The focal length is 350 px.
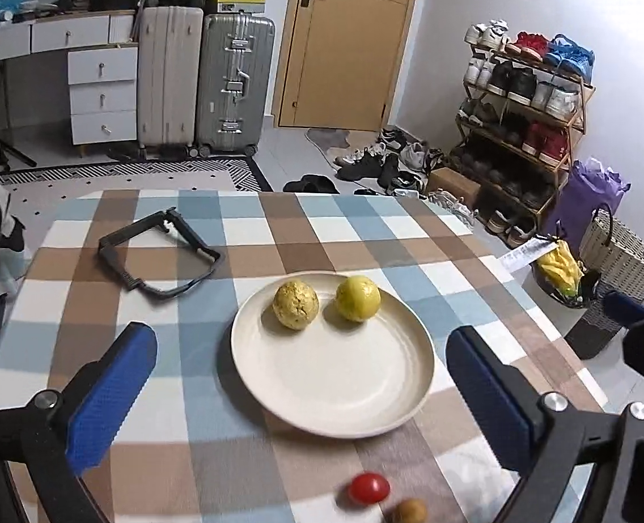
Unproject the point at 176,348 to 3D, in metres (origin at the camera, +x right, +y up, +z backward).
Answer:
(-0.140, -0.087, -0.311)

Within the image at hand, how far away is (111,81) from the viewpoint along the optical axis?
1.259m

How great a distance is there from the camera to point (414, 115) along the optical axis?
244.3cm

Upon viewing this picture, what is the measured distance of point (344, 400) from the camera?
304mm

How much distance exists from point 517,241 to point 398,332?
4.758 feet

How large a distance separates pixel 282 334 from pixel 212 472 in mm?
159

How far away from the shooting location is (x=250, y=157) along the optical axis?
180.1cm

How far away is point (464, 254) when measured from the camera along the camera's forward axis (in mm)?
551

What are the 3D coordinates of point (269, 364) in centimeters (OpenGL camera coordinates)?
(-4.8, -9.8, -31.9)

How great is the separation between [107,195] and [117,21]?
129.9cm

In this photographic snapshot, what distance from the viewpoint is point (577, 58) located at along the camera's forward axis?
3.422ft

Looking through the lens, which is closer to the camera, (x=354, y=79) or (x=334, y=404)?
(x=334, y=404)

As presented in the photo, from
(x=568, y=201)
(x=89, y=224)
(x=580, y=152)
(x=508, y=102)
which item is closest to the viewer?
(x=89, y=224)

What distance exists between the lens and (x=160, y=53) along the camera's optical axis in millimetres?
1272

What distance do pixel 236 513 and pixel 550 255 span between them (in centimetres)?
98.2

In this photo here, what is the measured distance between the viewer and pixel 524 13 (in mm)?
1369

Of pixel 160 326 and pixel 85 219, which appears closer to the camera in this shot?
pixel 160 326

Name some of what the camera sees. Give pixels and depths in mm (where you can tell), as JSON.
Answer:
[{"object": "shoe rack", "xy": [520, 107]}, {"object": "cream plate", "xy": [344, 391], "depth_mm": 313}, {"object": "wicker basket", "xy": [617, 255]}, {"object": "smooth yellow fruit", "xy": [357, 298], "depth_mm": 357}, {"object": "red tomato", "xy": [368, 488], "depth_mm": 218}, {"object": "small brown fruit", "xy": [410, 514], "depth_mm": 204}]
